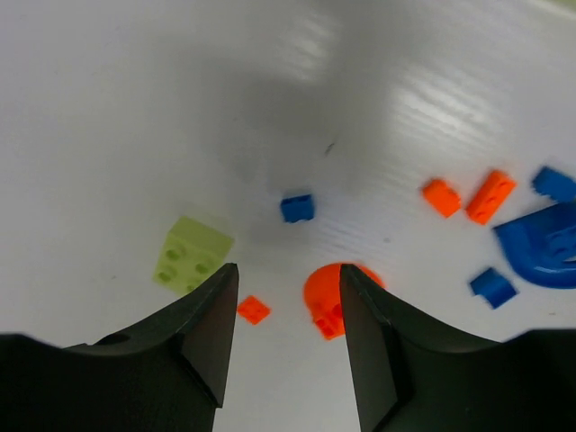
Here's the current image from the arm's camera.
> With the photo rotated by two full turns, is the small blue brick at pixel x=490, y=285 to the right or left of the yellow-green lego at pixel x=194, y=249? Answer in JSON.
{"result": "right"}
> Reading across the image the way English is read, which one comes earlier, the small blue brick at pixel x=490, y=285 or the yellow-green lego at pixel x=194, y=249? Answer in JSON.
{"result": "the yellow-green lego"}
